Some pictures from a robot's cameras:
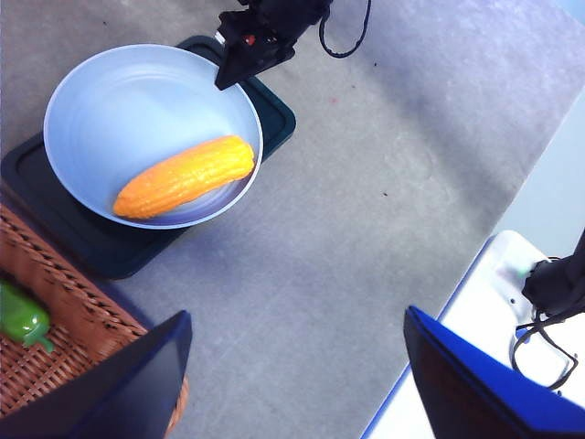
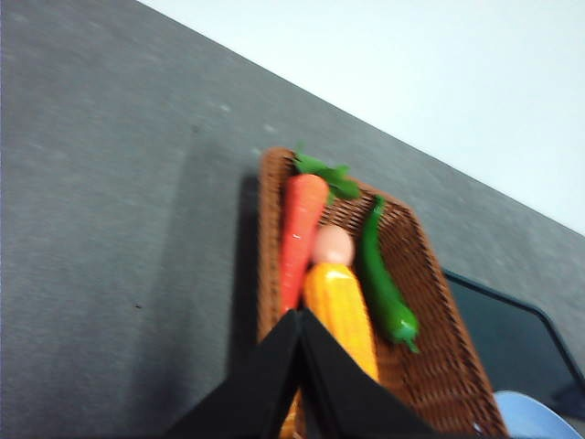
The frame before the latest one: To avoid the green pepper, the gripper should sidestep right.
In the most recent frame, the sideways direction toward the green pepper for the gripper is right.
